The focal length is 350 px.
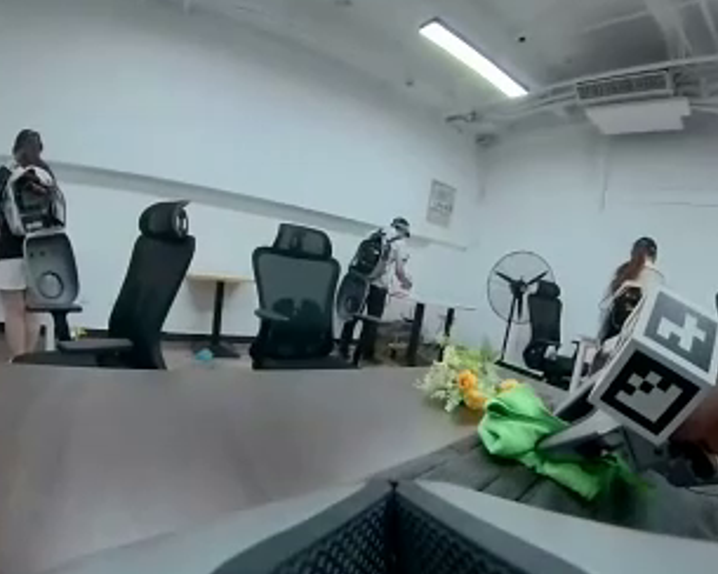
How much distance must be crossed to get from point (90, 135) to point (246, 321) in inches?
84.36

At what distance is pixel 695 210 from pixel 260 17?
14.634ft

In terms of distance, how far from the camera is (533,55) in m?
2.98

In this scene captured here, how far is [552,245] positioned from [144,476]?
4.34 metres

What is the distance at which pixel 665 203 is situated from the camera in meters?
2.80

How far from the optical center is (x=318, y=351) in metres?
1.97

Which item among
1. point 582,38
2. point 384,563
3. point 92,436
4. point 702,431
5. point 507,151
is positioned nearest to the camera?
point 384,563

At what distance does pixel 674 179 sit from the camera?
8.932 ft

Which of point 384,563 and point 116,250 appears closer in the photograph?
point 384,563

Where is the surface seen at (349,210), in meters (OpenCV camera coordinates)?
(-0.106, -0.834, 3.834)

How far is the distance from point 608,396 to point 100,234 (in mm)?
3505

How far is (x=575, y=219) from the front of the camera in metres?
3.60

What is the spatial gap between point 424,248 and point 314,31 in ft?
8.97

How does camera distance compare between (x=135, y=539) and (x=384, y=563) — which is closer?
(x=384, y=563)

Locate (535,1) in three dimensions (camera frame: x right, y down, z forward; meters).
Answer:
(1.397, -2.408, 2.311)

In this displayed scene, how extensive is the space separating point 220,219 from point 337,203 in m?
1.22

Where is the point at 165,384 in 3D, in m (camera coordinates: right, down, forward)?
(-0.306, 0.150, 0.516)

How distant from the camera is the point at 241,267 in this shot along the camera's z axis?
337.7 centimetres

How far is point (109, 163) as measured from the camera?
261.9cm

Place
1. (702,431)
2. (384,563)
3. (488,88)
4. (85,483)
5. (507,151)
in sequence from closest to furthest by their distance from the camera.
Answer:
(384,563)
(702,431)
(85,483)
(488,88)
(507,151)

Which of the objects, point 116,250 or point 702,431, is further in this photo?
point 116,250

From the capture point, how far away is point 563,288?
3629 mm

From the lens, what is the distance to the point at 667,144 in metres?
2.78
